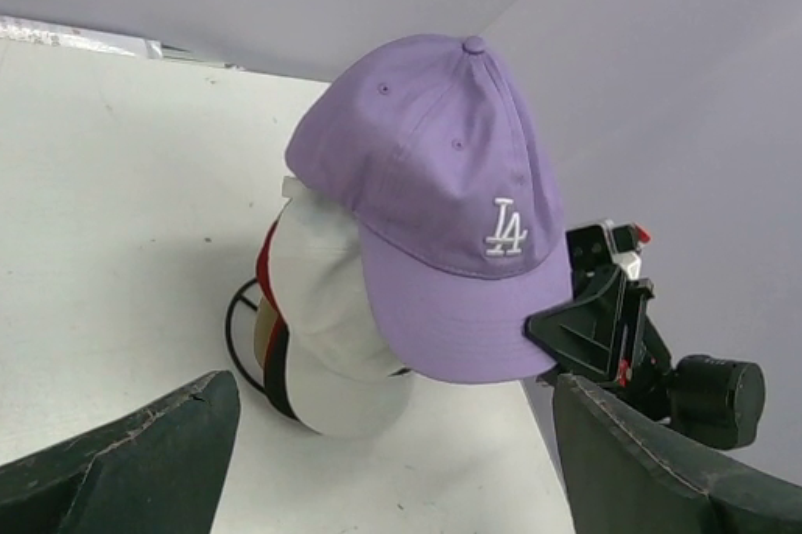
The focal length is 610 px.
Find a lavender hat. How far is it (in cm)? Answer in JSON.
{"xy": [418, 140], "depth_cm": 37.9}
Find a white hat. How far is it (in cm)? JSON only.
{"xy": [349, 386], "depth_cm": 54.6}
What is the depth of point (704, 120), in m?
0.690
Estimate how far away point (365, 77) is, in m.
0.393
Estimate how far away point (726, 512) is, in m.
0.066
